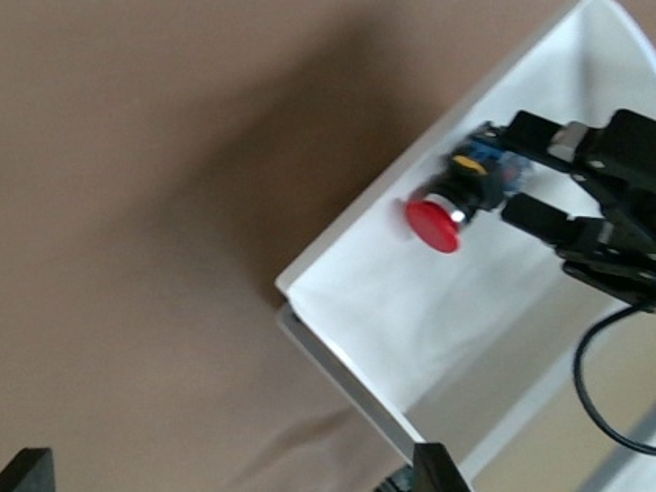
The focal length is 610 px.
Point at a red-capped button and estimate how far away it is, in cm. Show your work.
Position in the image: (429, 218)
Endpoints: (410, 200), (457, 248)
Apparent size = √((457 - 410)² + (248 - 200)²) = 67 px
Actual size ≈ 4.0 cm
Distance from the camera = focal length × actual size / apparent size = 610 × 4.0 / 67 = 36.4 cm
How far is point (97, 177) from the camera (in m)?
0.41
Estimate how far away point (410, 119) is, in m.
0.55
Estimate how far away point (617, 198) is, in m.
0.34
